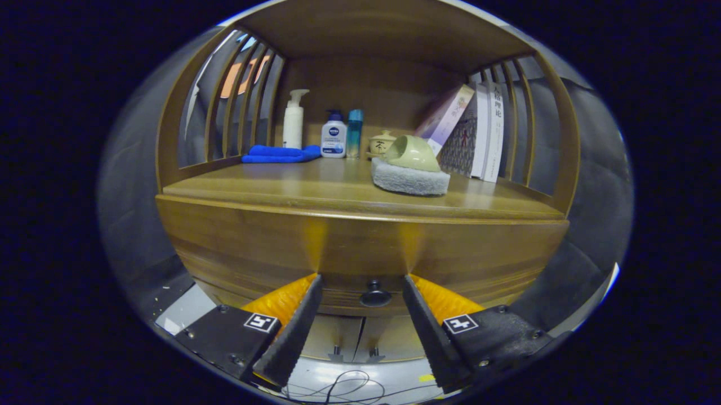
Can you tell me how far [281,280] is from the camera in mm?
135

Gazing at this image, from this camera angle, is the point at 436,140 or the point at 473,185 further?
the point at 436,140

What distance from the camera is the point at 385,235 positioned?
0.119 m

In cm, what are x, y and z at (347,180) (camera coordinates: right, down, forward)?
(-1.9, -3.0, 18.6)

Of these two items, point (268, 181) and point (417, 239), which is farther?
point (268, 181)

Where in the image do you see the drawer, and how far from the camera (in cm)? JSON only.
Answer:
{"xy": [361, 264], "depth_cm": 12.8}

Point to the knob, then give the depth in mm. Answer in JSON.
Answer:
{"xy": [374, 293], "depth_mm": 118}

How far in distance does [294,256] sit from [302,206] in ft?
0.146

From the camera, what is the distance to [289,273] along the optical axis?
0.131 meters

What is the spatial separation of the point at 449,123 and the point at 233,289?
44.7 centimetres

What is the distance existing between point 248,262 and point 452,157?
1.475 feet

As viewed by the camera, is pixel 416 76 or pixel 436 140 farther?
pixel 416 76

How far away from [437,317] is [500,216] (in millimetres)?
110

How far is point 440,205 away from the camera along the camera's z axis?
12.6cm

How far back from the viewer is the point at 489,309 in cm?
6.2

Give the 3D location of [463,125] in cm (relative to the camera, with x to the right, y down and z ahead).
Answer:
(21.7, -20.3, 32.3)

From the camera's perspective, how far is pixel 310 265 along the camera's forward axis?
12.8 cm

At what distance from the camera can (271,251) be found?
0.123 metres

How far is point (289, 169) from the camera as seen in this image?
0.237 metres
